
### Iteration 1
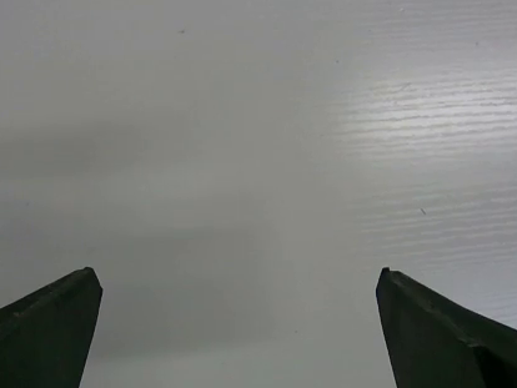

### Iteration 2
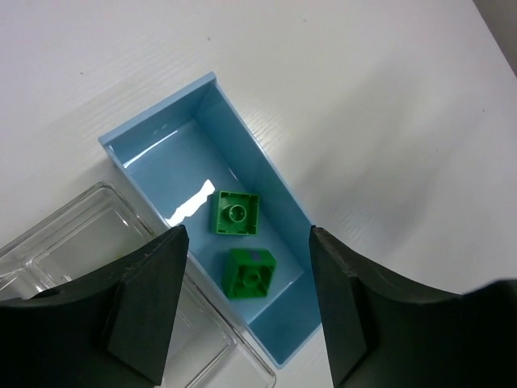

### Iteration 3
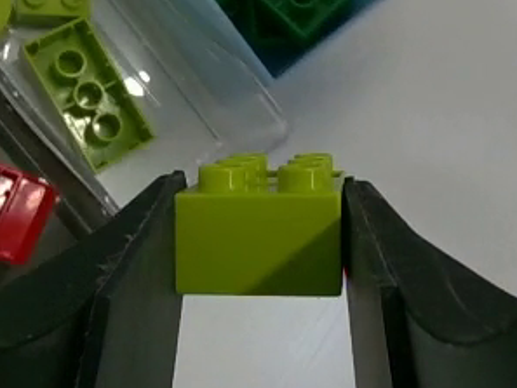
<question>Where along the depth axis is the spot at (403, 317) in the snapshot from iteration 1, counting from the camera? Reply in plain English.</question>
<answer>About 12.2 cm.</answer>
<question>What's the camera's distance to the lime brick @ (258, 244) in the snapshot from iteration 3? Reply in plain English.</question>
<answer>I'd say 13.1 cm.</answer>
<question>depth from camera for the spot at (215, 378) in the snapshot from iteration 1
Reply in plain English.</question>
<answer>The depth is 29.0 cm.</answer>
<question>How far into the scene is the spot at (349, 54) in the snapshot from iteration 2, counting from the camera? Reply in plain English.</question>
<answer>Its depth is about 31.1 cm.</answer>
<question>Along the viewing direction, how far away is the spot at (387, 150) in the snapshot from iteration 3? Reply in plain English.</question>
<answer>That's 37.7 cm.</answer>
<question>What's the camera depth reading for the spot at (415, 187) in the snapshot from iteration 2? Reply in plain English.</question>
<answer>Its depth is about 32.9 cm.</answer>
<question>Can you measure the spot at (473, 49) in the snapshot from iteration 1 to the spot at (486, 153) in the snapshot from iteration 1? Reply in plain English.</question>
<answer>About 5.7 cm apart.</answer>
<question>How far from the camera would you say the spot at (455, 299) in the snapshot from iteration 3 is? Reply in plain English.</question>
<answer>Maybe 8.2 cm.</answer>
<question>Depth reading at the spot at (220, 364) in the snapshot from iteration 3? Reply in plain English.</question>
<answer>The depth is 34.0 cm.</answer>
